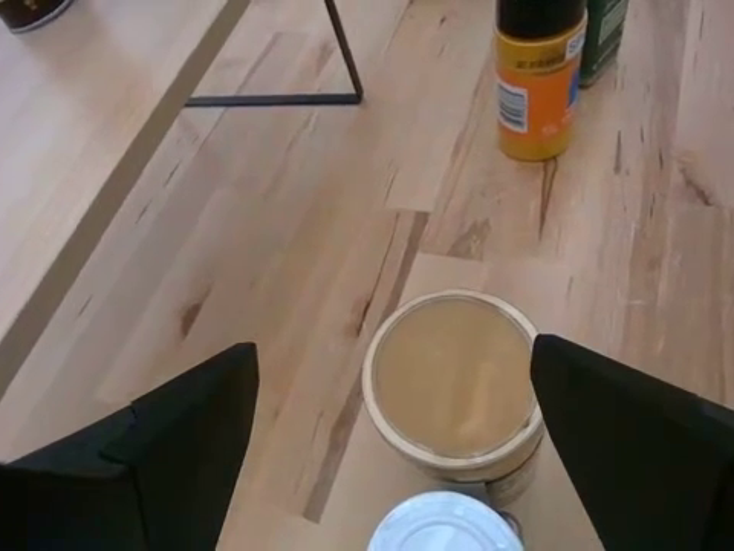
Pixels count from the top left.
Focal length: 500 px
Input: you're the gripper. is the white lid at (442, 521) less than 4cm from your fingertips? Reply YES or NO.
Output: NO
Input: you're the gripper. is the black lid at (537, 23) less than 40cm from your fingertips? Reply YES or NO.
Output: YES
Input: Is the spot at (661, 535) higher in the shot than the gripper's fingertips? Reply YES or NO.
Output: NO
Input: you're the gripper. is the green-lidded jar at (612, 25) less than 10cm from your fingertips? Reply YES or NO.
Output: NO
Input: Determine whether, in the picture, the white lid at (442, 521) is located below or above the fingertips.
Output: below
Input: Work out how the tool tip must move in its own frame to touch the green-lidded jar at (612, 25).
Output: 15.8cm right, then 10.2cm up, then 25.7cm forward
